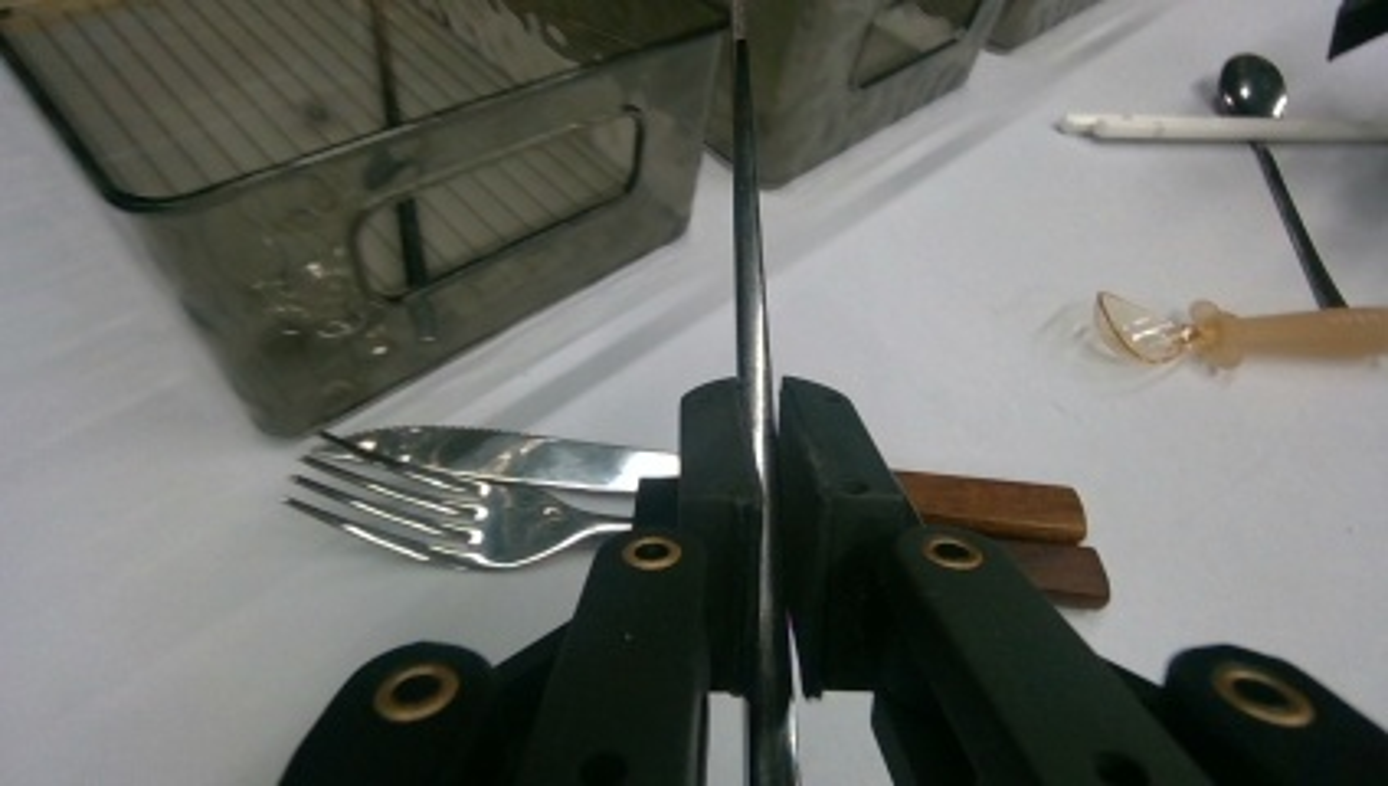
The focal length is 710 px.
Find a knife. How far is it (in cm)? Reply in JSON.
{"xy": [1003, 509], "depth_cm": 18.9}
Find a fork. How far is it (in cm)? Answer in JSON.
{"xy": [450, 522], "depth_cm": 17.7}
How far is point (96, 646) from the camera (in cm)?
15.2
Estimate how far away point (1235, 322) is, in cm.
24.6
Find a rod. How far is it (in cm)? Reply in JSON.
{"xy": [774, 659], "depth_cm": 8.1}
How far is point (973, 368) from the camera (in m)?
0.235
